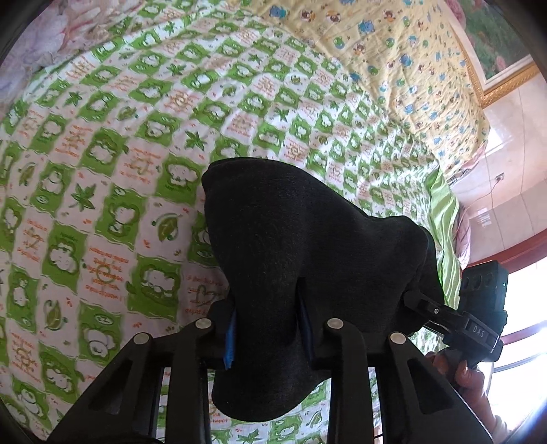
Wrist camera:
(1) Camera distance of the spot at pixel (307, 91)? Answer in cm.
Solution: From the look of it, the spot at pixel (307, 91) is 29.7 cm from the camera.
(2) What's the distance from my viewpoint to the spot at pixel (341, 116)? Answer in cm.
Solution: The depth of the spot at pixel (341, 116) is 33.6 cm.
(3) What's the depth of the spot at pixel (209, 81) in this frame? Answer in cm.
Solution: Looking through the camera, the spot at pixel (209, 81) is about 21.1 cm away.
